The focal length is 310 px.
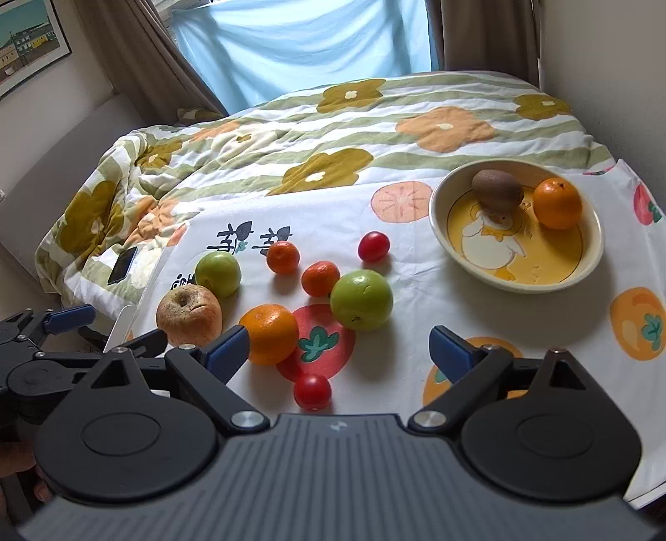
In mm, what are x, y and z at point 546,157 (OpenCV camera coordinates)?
(533, -249, 629)

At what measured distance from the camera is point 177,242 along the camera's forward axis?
44.3 centimetres

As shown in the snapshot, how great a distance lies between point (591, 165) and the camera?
560mm

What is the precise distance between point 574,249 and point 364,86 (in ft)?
3.605

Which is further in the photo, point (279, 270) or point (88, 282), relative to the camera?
point (88, 282)

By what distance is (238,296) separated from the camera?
1.125ft

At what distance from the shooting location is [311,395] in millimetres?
227

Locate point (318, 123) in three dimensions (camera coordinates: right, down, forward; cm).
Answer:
(-6.5, -47.0, 103.6)

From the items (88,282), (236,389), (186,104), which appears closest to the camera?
(236,389)

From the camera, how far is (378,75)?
1.409 metres

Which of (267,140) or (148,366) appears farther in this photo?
(267,140)

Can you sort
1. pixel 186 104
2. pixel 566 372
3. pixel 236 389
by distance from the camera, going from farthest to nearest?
pixel 186 104 > pixel 236 389 > pixel 566 372

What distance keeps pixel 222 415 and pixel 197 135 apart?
1.408 meters

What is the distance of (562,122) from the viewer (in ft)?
2.214

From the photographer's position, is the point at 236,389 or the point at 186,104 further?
the point at 186,104

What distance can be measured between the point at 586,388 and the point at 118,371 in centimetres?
13.4

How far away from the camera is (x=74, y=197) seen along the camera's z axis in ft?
2.416

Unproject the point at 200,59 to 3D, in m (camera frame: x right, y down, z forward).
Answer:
(-0.753, -1.084, 1.347)

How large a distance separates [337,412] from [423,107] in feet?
3.167

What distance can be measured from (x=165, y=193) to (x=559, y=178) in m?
1.158

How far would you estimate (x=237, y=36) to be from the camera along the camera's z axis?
126.5 cm

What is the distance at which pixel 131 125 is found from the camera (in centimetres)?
131.0

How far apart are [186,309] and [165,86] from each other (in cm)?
172.8
